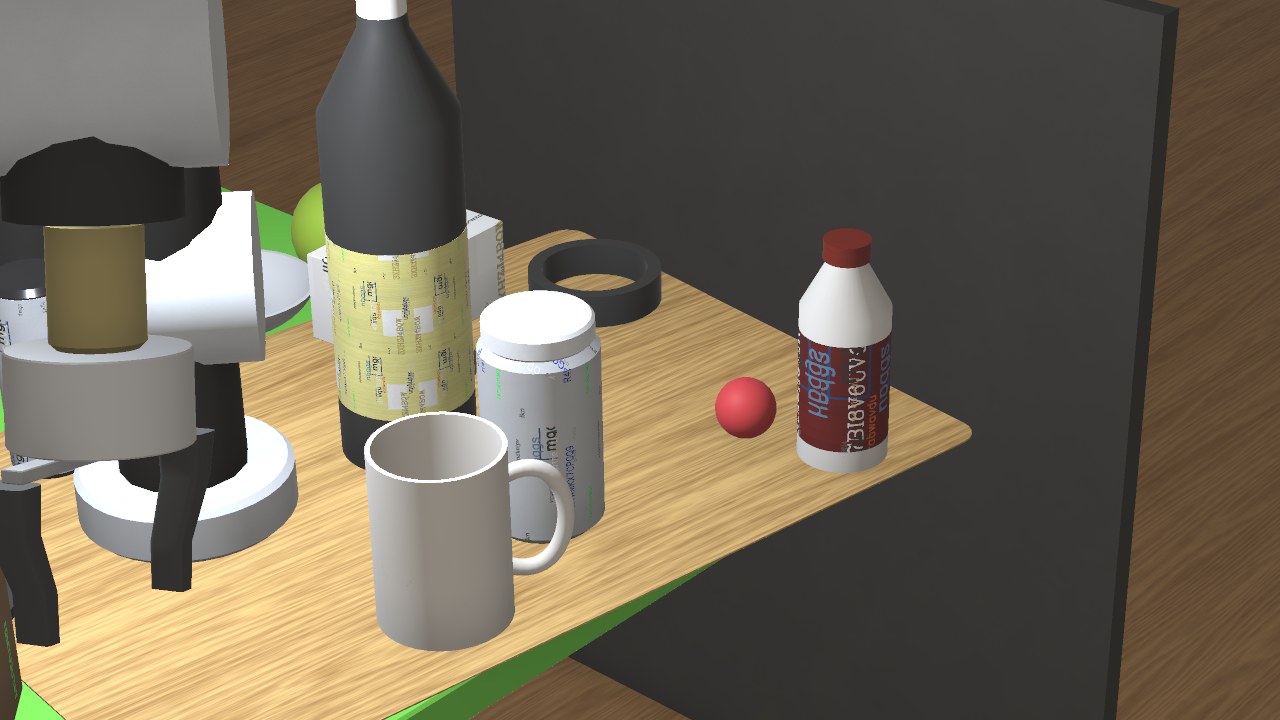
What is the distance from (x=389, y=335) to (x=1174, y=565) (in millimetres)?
1295

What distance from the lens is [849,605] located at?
2202 mm

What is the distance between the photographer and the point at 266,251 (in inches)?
72.72

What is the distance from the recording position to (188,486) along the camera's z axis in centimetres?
117.8

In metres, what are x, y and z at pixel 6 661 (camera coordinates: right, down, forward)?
(-0.342, 0.163, 1.377)

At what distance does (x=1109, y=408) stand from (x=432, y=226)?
0.63m

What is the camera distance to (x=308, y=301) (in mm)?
1841

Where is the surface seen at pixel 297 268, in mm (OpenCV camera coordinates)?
(-246, -66, 1832)

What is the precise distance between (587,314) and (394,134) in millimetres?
156

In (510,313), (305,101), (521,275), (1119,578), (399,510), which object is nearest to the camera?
(399,510)

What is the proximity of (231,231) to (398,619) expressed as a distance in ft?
0.80

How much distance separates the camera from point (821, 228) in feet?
6.77

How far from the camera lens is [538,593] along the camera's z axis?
1.50 metres

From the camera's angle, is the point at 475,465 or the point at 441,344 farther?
the point at 441,344

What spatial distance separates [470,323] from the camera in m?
1.61

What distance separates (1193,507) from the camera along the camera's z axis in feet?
8.96

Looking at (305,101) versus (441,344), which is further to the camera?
(305,101)
